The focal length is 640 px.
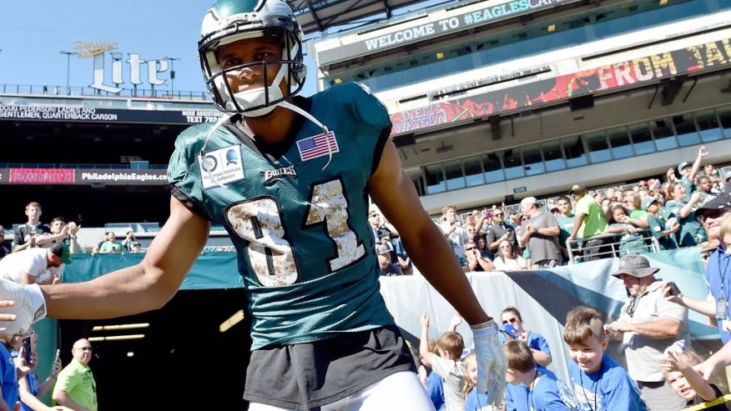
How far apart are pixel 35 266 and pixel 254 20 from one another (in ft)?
14.7

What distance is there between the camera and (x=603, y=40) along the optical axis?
3661 centimetres

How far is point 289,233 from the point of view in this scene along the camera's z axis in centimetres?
217

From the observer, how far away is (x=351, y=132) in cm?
226

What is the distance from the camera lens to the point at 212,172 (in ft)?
7.29

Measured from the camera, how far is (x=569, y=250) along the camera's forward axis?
36.5 ft

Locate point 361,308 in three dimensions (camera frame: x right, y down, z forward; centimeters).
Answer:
(-2, 35, 220)

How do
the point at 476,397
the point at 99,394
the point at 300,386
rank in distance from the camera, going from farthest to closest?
the point at 99,394, the point at 476,397, the point at 300,386

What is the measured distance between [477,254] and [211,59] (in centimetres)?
864

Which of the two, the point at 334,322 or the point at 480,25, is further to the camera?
the point at 480,25

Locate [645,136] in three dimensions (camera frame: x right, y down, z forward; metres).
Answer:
(14.78, -3.71, 35.76)

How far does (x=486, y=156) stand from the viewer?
3736cm

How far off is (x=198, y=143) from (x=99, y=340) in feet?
68.8

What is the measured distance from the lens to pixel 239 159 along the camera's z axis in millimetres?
2215

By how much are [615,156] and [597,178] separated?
1.58 meters

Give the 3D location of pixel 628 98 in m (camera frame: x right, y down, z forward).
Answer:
(13.82, -5.67, 35.43)

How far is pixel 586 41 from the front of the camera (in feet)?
121

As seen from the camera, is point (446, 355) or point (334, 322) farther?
point (446, 355)

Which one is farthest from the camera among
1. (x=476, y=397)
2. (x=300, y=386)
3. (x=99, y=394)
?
(x=99, y=394)

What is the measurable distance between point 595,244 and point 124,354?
58.3 ft

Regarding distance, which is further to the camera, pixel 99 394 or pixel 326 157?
pixel 99 394

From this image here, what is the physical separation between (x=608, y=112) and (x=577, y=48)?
4.01 metres

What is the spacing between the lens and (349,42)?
39.2m
